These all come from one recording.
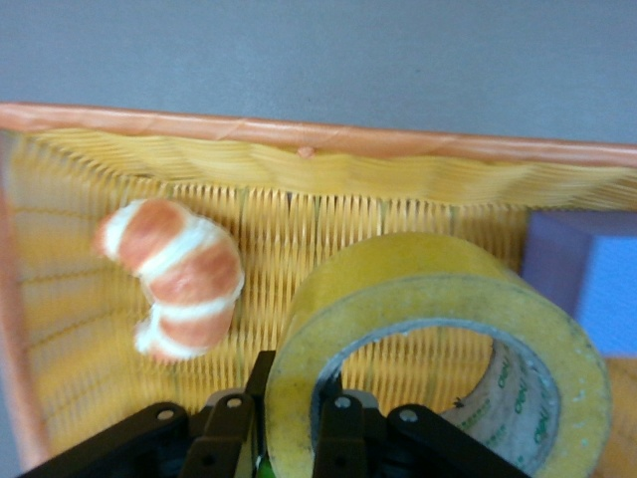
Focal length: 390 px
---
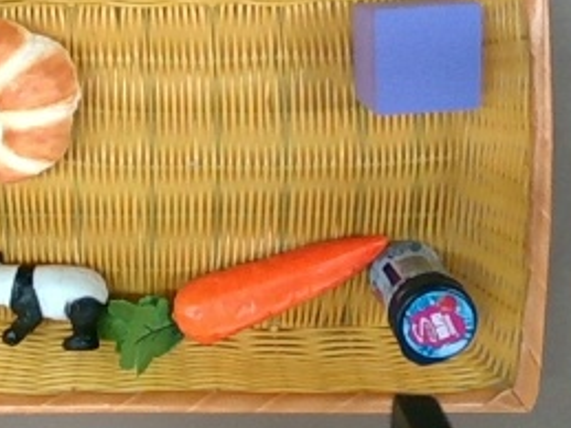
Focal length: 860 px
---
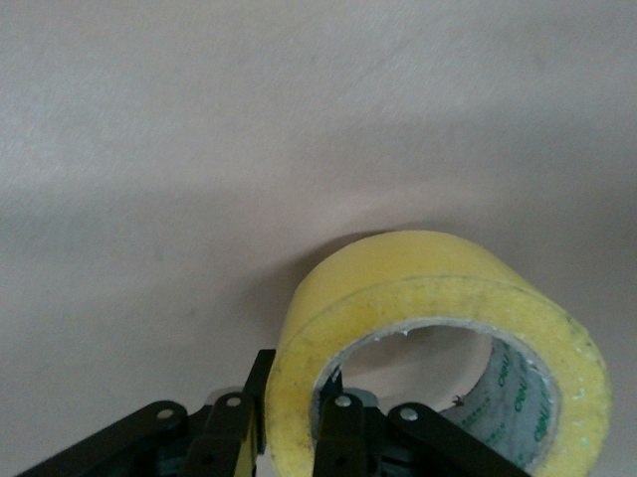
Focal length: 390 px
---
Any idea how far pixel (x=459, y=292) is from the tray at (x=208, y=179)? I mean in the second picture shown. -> 17.0 cm
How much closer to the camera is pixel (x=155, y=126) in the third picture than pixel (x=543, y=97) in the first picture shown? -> 6.7 cm
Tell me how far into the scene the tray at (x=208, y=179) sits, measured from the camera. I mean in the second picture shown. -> 55.6 cm
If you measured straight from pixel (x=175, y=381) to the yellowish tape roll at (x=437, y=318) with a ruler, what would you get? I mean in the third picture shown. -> 13.6 cm
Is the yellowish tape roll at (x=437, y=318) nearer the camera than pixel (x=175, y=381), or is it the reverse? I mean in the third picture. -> the yellowish tape roll at (x=437, y=318)
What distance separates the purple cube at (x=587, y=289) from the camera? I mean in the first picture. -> 18.1 cm
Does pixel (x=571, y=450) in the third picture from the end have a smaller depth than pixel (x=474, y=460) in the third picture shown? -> no
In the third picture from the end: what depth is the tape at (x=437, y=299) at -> 11.0 cm
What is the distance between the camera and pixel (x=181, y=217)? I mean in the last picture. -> 16.6 cm
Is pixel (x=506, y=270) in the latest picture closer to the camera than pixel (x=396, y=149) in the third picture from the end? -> yes
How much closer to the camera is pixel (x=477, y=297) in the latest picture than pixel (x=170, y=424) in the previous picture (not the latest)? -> 49.8 cm
